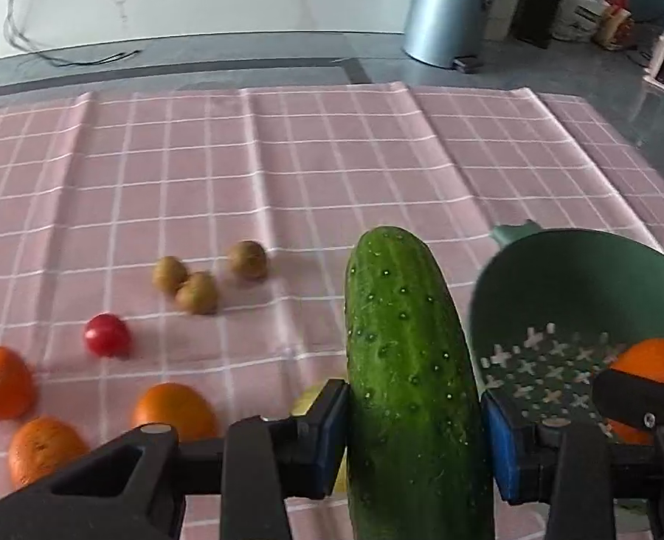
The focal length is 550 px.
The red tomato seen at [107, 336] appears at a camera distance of 31.2cm.
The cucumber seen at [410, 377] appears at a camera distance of 13.0cm.
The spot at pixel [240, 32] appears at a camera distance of 162.2cm.
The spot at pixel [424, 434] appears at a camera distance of 11.9cm.
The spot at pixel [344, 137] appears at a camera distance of 51.6cm.
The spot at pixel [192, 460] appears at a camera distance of 9.6cm.
